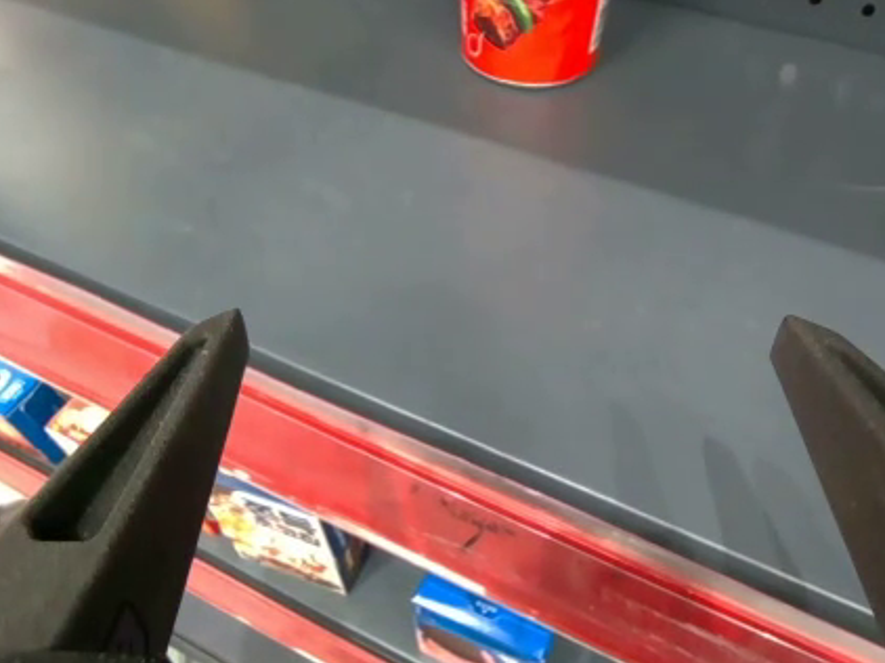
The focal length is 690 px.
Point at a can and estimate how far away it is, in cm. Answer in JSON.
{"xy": [533, 19], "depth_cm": 27.0}
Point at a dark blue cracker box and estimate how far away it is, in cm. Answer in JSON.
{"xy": [477, 636], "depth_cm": 41.4}
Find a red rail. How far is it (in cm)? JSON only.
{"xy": [718, 640], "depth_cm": 17.4}
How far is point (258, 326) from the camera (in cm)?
21.2
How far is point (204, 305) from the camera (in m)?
0.216
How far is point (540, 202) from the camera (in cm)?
24.4
